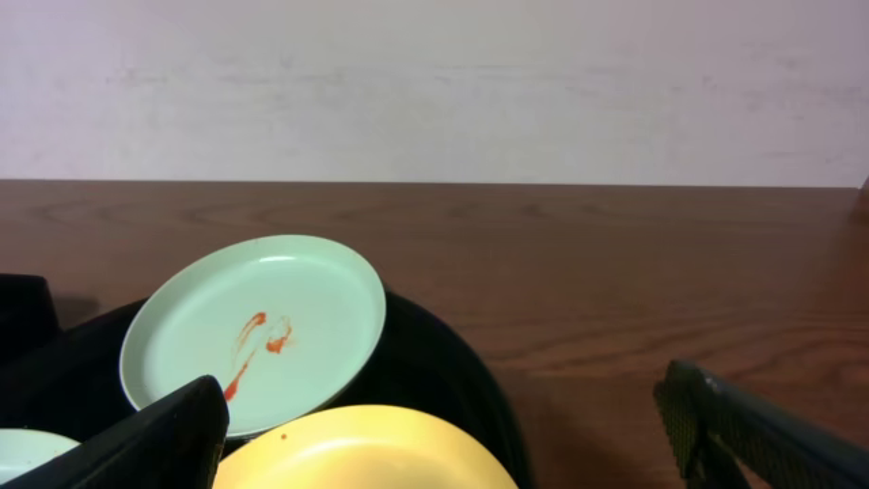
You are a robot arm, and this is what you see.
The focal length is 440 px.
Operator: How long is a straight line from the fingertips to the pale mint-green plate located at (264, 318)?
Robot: The pale mint-green plate located at (264, 318) is 27.8 centimetres away.
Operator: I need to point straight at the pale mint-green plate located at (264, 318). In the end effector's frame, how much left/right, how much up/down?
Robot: To center the pale mint-green plate located at (264, 318) on the tool axis, the gripper moves 13.0 centimetres left and 12.3 centimetres down.
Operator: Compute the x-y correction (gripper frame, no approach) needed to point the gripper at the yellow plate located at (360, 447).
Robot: Aligning the claw with the yellow plate located at (360, 447) in the gripper frame takes 4.1 centimetres left and 14.2 centimetres down.
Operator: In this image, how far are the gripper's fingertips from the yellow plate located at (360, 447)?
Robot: Roughly 18.4 centimetres.
